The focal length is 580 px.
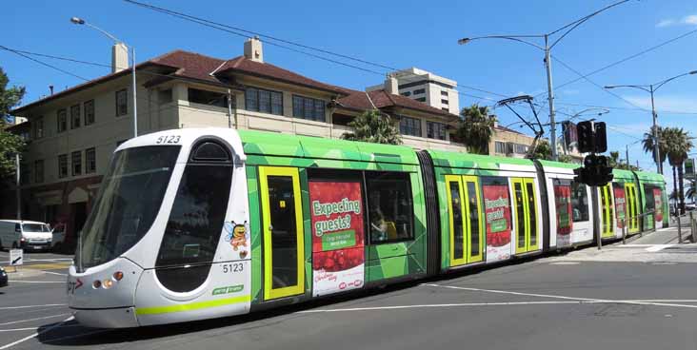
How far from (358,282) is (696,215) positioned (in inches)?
1042

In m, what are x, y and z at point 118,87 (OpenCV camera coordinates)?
(-14.30, -5.42, 36.09)

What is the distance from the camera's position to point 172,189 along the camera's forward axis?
8141mm

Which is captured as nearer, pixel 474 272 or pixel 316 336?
pixel 316 336

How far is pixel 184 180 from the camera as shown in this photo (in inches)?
327

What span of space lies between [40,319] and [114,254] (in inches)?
140

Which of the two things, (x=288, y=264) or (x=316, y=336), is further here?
(x=288, y=264)

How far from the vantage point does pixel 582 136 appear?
63.0 feet

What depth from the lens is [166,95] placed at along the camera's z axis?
111 feet

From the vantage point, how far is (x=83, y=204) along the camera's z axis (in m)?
39.4

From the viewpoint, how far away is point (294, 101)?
37812mm

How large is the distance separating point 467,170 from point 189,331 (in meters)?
7.88

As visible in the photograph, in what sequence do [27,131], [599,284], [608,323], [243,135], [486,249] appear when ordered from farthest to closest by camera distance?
1. [27,131]
2. [486,249]
3. [599,284]
4. [243,135]
5. [608,323]

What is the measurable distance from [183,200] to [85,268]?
1604mm

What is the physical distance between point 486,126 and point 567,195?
2927cm

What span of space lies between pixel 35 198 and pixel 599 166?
40.8 metres

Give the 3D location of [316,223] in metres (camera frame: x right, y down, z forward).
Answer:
(-0.54, 0.81, 9.78)

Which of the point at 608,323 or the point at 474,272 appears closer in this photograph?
the point at 608,323

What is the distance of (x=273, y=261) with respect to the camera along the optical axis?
9.00 m

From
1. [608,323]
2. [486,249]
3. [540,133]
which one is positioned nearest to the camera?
[608,323]

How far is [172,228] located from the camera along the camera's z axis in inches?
316

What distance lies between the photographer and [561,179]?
18203mm

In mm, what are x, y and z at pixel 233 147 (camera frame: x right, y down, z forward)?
(-1750, -414, 8852)
